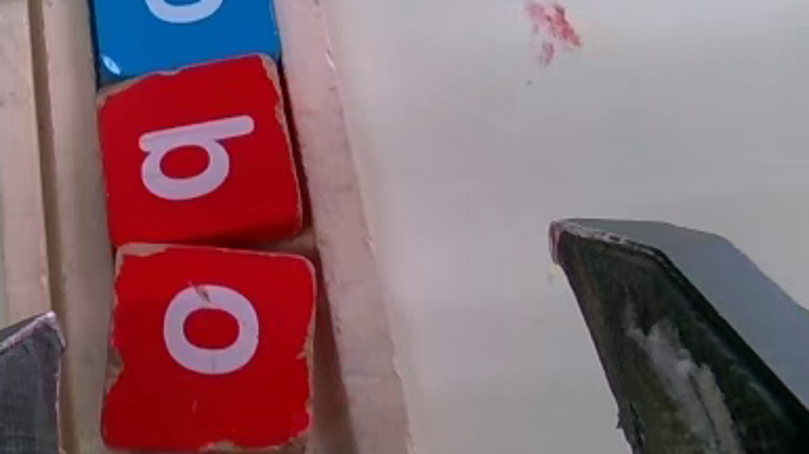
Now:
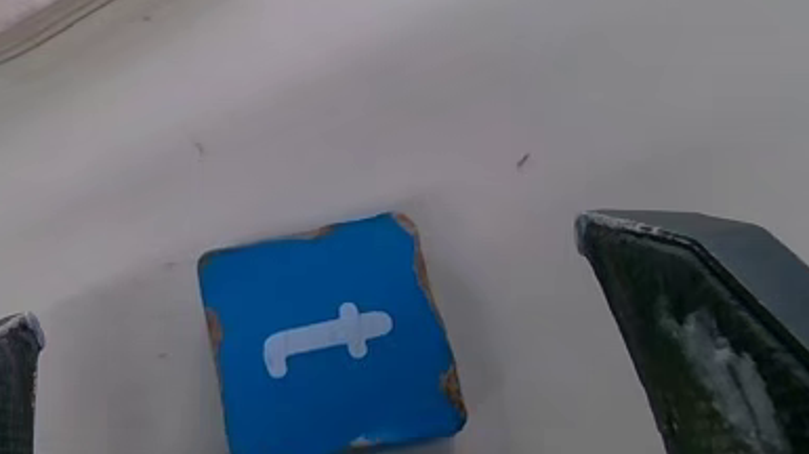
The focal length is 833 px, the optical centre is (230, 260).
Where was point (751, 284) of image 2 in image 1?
on the gripper
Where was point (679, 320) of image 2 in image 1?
on the gripper
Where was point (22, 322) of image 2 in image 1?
on the gripper
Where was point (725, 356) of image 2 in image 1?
on the gripper
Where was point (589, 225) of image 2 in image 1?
on the gripper
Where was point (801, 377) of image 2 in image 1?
on the gripper
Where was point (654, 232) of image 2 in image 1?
on the gripper
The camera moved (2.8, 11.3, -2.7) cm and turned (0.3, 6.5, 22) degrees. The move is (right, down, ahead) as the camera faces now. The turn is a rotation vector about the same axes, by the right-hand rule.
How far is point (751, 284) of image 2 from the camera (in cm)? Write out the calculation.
In image 1: it moves with the camera, so can't triangulate
Estimated depth ≈ 7.0 cm
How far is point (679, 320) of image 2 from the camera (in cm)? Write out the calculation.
In image 1: it moves with the camera, so can't triangulate
Estimated depth ≈ 7.9 cm
